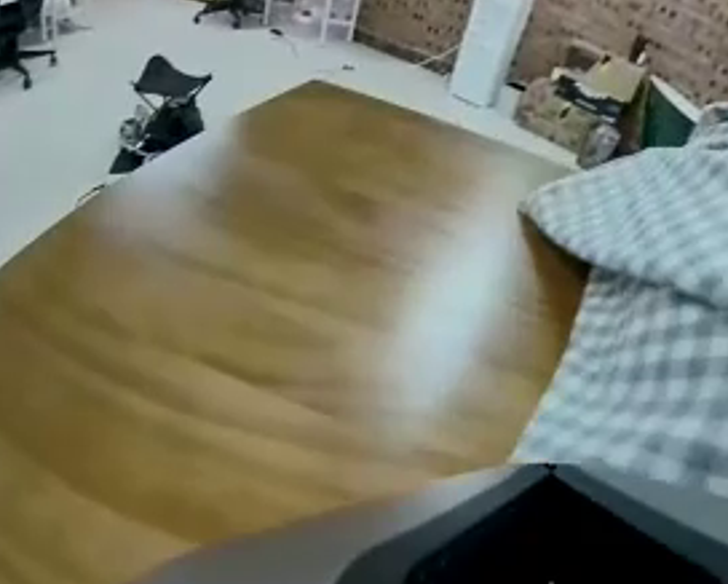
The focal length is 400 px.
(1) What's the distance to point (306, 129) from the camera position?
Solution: around 40.9 cm
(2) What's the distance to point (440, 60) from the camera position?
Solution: around 284.3 cm
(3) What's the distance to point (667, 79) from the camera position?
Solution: around 191.2 cm
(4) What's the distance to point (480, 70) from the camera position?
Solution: around 236.1 cm
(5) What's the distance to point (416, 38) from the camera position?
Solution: around 288.4 cm
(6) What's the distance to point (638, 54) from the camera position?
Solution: around 189.9 cm
